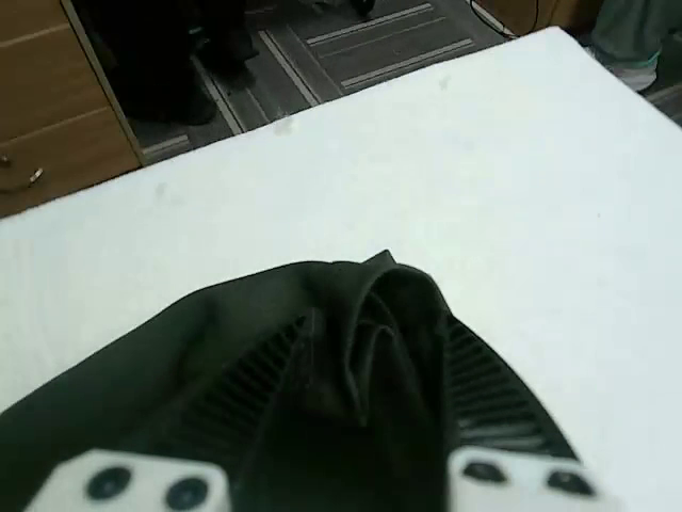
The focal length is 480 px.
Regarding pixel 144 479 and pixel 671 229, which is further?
pixel 671 229

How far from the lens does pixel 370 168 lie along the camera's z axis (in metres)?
0.270

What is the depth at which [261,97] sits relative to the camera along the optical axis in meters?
1.314

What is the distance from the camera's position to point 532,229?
0.245 metres

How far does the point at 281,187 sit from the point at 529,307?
14.0 centimetres

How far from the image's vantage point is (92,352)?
22.4cm

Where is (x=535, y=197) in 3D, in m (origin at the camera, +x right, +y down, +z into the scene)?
(0.105, -0.027, 0.255)

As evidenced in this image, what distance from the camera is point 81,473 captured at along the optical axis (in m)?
0.074

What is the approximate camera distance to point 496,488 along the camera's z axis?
7.4 centimetres

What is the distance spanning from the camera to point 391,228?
0.818ft

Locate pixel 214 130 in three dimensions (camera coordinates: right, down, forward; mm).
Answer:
(-313, -309, 1259)

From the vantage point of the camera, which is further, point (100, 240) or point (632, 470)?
point (100, 240)

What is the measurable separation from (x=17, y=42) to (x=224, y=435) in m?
1.038

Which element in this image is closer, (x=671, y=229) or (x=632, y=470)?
(x=632, y=470)

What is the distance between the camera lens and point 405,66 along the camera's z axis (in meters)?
1.353

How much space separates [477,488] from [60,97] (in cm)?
113.1

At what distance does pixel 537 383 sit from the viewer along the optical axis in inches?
8.16

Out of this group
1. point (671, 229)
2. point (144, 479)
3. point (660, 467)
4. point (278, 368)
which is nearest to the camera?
point (144, 479)

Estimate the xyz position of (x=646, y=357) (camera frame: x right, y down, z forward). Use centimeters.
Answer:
(13.5, 4.7, 21.0)

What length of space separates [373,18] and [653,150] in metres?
1.380

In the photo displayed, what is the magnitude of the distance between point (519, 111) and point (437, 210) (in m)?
0.088

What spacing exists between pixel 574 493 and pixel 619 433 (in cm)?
15.0

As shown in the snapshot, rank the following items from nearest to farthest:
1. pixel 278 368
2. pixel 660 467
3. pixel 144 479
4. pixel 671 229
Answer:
pixel 144 479
pixel 278 368
pixel 660 467
pixel 671 229
